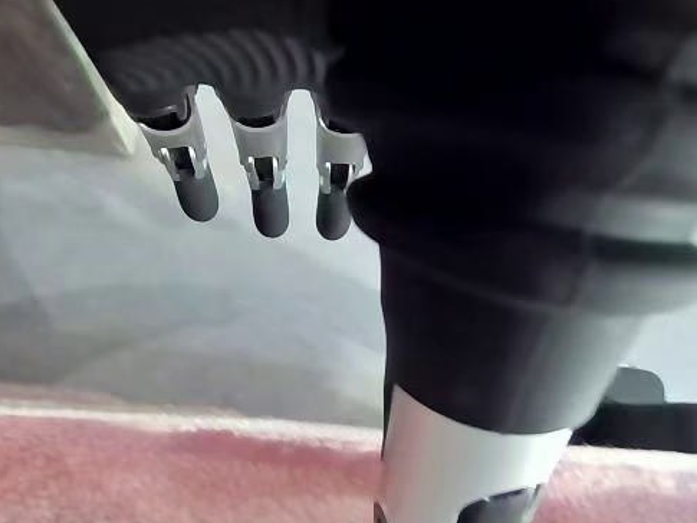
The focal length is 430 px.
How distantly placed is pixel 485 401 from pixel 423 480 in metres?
0.021

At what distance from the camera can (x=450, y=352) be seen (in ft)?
0.199

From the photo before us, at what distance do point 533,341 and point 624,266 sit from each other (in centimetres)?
1.4

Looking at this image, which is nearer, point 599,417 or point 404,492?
point 404,492

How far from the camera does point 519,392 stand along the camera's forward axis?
0.060 m

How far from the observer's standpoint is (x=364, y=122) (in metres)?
0.062

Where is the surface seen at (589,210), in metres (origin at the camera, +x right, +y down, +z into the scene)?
(0.028, -0.006, 0.050)

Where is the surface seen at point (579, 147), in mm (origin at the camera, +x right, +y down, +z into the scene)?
(25, -12, 47)

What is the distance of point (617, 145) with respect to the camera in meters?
0.047

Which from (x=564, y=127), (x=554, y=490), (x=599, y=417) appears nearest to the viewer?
(x=564, y=127)

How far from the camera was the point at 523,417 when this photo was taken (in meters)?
0.062

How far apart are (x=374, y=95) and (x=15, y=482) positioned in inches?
4.68

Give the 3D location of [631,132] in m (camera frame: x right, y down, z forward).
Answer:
(0.030, -0.013, 0.046)

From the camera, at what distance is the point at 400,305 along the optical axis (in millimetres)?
65

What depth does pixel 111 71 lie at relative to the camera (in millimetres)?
89

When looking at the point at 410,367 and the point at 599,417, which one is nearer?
the point at 410,367

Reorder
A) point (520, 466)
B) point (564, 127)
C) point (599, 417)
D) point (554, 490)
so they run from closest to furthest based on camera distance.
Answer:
point (564, 127)
point (520, 466)
point (554, 490)
point (599, 417)

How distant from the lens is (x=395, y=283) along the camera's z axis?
0.216 ft

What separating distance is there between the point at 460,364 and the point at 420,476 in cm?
2.5

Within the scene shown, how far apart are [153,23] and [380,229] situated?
5.3cm

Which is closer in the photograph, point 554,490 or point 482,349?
point 482,349

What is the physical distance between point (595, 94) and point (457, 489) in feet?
0.200

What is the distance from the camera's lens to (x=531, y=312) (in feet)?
0.180
